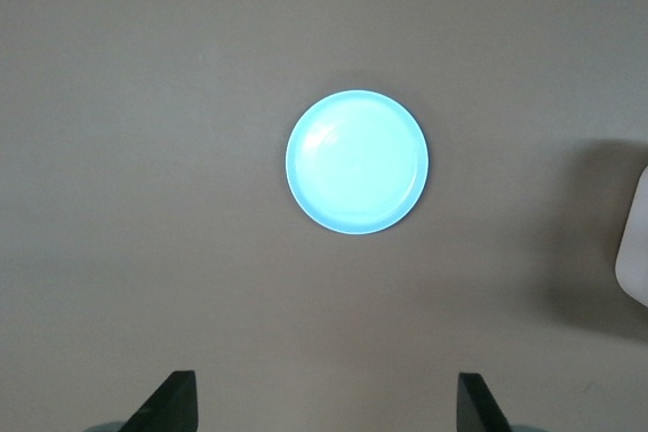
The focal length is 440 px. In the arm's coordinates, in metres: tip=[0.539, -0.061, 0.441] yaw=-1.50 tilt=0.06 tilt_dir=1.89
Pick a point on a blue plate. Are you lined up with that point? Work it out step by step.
Blue plate: pixel (357, 161)
Going straight down, the gripper lands at: (367, 241)
Offset right in the image ~ -0.010 m
Offset up in the image ~ 0.107 m
Image right, in the arm's axes = (cos(yaw), sin(yaw)) = (cos(-1.50), sin(-1.50)) = (0.071, -0.997)
Image up, in the arm's axes = (-sin(yaw), cos(yaw)) = (0.997, 0.071)
Move = offset right * image right + offset up * image up = -0.010 * (0.071, -0.997) + 0.107 * (0.997, 0.071) = (0.106, 0.018) m
New position = tip + move = (0.539, -0.061) + (0.106, 0.018) = (0.645, -0.043) m
Distance to move = sqrt(0.106**2 + 0.018**2) = 0.108 m
Lined up (within 0.02 m)? 0.108 >= 0.02, so no
